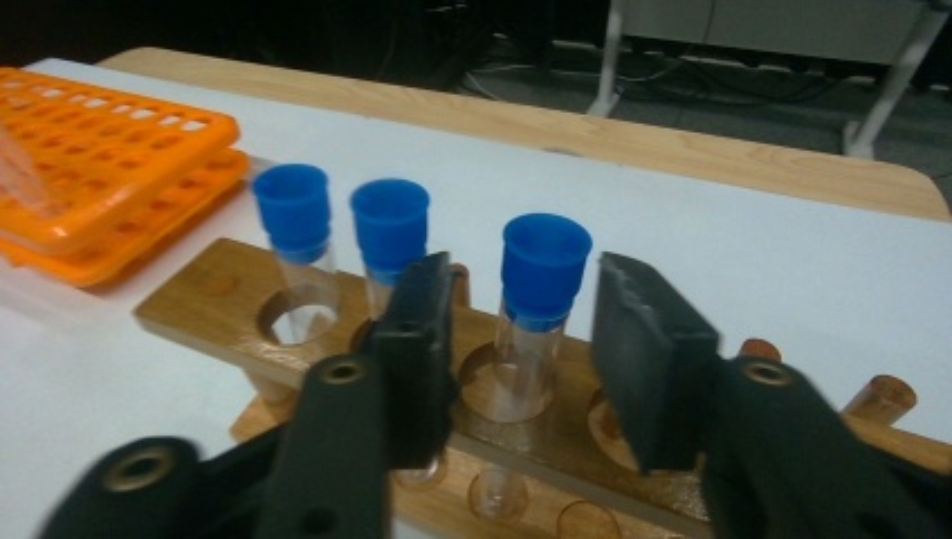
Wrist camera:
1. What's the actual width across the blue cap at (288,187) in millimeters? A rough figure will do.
14 mm.
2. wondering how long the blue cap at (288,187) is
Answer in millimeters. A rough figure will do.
22 mm.
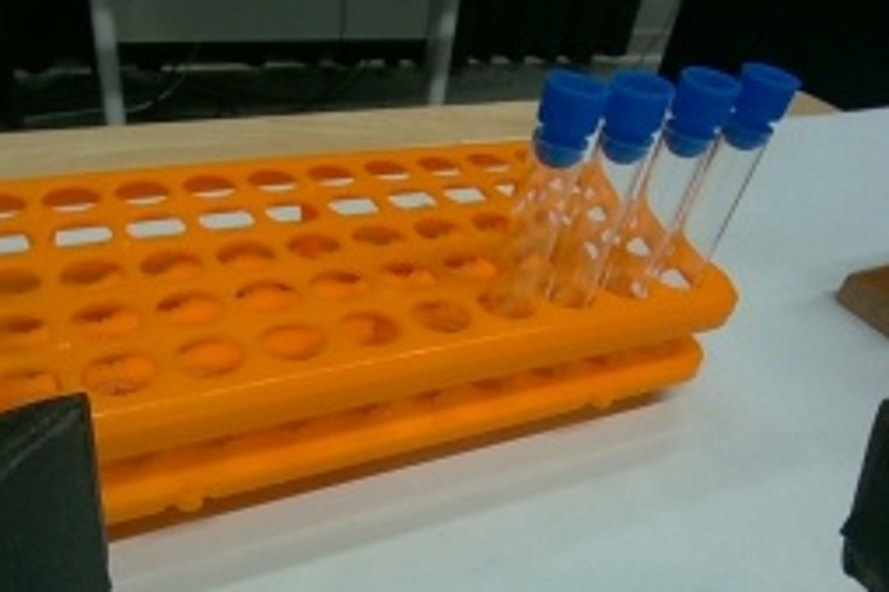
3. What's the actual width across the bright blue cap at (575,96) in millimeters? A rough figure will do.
14 mm.
